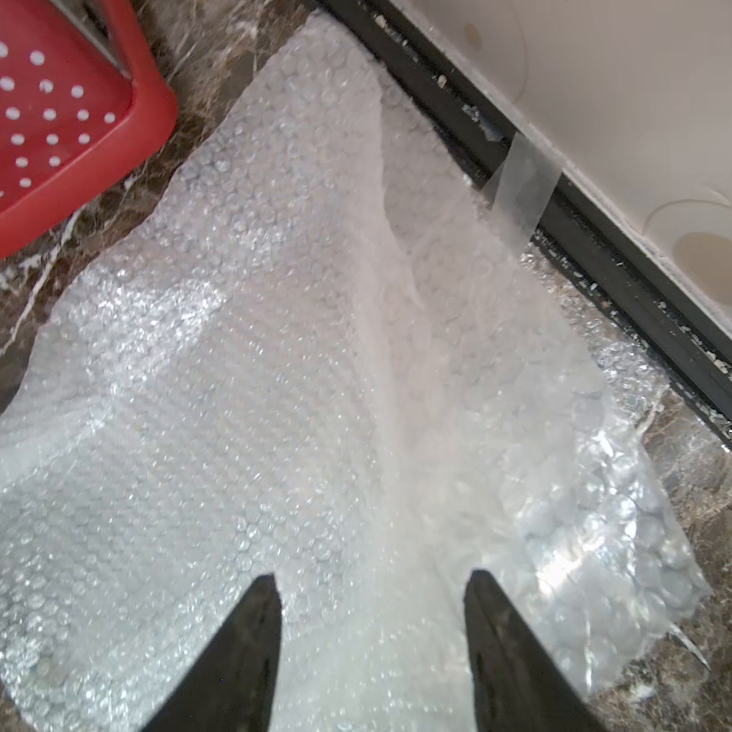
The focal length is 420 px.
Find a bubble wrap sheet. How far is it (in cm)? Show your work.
Pixel: (314, 396)
Opposite edges: (3, 680), (543, 291)
Size in pixels = sqrt((543 - 3)^2 + (680 - 291)^2) = 666 px
True size ≈ 44.7 cm
Depth = focal length * true size / size in pixels = 420 * 44.7 / 666 = 28.2 cm
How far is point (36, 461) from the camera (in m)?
0.300
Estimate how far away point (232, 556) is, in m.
0.275
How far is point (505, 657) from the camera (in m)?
0.069
